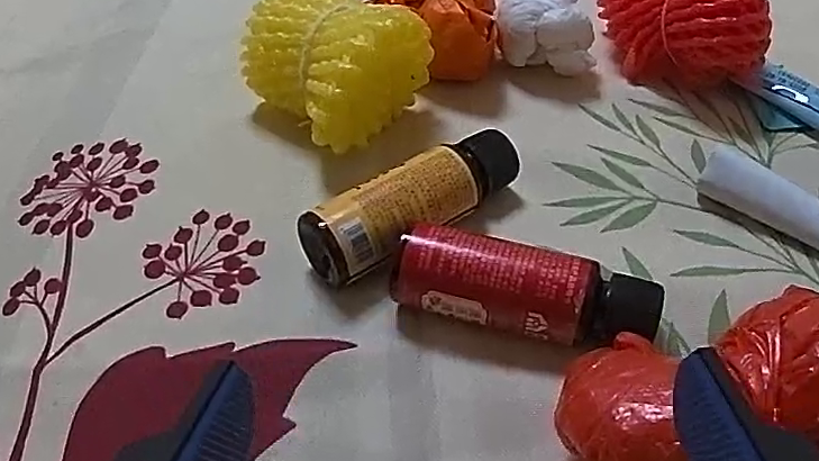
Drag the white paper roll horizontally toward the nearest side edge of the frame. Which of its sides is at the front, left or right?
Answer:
Right.
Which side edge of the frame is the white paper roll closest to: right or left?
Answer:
Right.
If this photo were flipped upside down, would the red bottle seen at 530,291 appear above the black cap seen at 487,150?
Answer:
Yes.
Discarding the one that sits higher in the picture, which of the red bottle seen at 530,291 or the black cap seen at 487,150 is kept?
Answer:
The red bottle.
